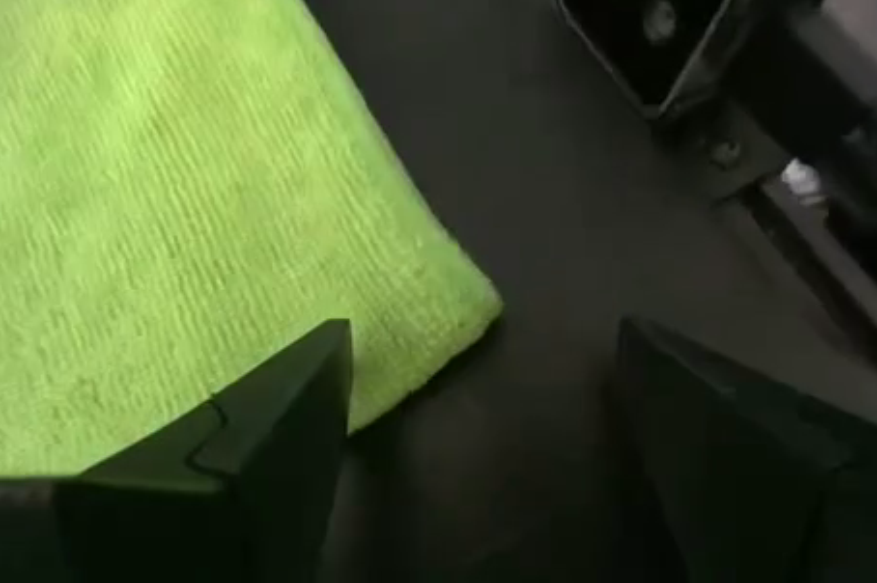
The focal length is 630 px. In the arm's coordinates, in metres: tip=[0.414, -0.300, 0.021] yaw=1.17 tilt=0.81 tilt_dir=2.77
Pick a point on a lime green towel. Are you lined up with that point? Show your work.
Lime green towel: pixel (114, 197)
Going straight down, the gripper lands at: (486, 373)
Gap right in the image ≈ -0.083 m
Gap up in the image ≈ 0.041 m
Image right, in the arm's axes = (cos(yaw), sin(yaw)) = (cos(1.17), sin(1.17)) = (0.390, 0.921)
Image up, in the arm's axes = (-sin(yaw), cos(yaw)) = (-0.921, 0.390)
Move = gap right × image right + gap up × image up = -0.083 × (0.390, 0.921) + 0.041 × (-0.921, 0.390) = (-0.070, -0.060) m
Target = tip + move = (0.414, -0.300) + (-0.070, -0.060) = (0.344, -0.360) m
Length of the move = √((-0.070)² + (-0.060)²) = 0.092 m
Lined up (within 0.02 m)? 0.092 ≥ 0.02, so no
